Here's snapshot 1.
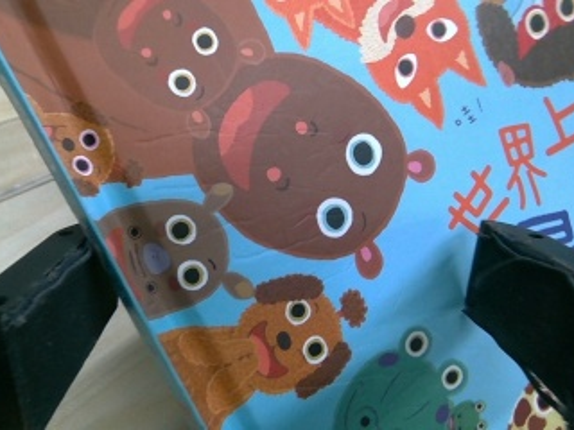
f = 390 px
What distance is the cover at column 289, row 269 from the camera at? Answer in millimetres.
88 millimeters
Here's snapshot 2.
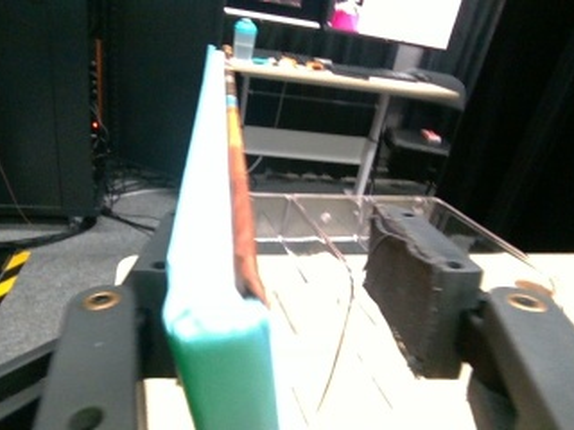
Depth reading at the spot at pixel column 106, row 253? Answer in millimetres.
1463 millimeters
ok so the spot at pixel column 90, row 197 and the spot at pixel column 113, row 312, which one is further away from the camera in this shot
the spot at pixel column 90, row 197
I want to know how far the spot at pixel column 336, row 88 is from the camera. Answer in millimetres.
2120 millimeters
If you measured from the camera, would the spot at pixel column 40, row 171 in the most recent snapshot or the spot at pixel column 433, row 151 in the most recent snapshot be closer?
the spot at pixel column 40, row 171 in the most recent snapshot
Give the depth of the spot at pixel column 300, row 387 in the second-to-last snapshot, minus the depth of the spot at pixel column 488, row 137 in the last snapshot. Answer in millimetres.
-1448 millimeters
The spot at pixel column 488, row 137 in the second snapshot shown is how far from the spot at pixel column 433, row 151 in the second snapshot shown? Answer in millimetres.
665 millimeters
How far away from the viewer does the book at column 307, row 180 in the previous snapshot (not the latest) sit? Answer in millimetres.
88 millimeters
